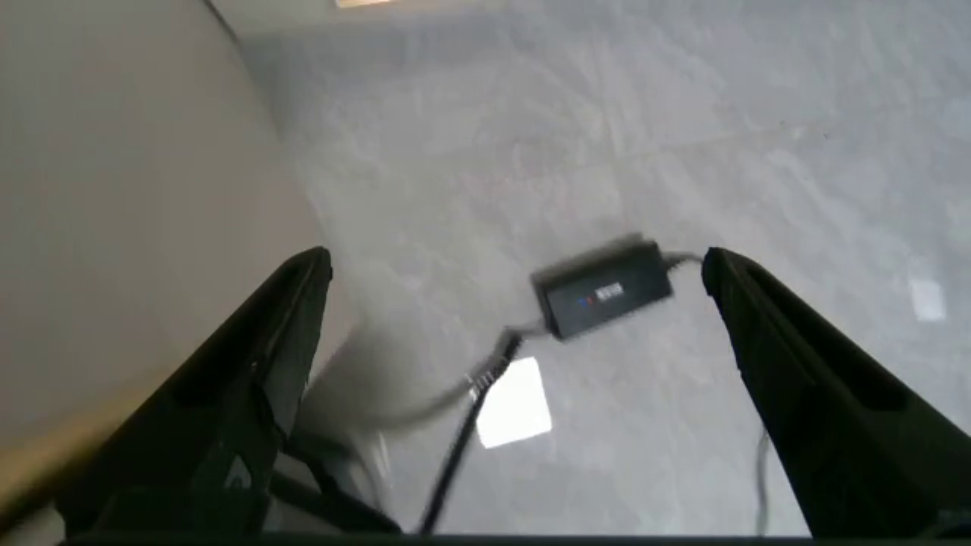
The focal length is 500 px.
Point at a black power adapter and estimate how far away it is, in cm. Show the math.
Pixel: (612, 281)
Endpoints: (541, 309), (665, 260)
Span in the image = √((665 − 541)² + (309 − 260)²) = 133 px
Actual span ≈ 22.0 cm
Depth = focal length × actual span / span in the image = 500 × 22.0 / 133 = 82.7 cm
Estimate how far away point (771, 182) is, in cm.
89.7
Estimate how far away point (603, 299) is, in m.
0.781
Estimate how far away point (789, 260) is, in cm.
91.5
